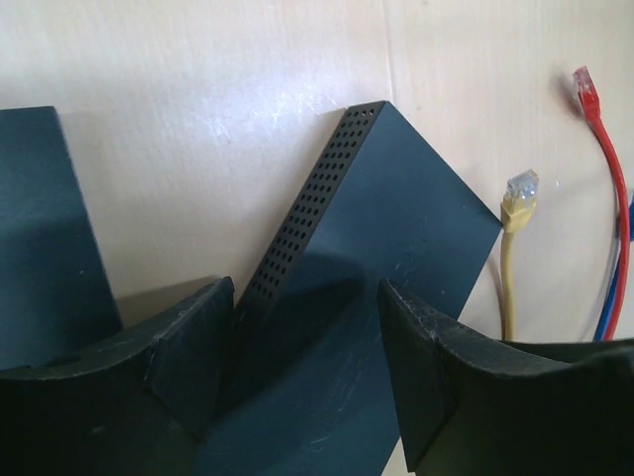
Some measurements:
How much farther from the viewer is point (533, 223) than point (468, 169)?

4.1 centimeters

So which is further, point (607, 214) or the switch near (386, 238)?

Point (607, 214)

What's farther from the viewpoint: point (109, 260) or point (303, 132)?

Point (303, 132)

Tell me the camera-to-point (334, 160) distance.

15.1 centimeters

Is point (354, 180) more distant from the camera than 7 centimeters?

Yes

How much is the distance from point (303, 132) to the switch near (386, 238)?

5.4 centimeters

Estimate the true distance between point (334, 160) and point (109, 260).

8.8 centimeters

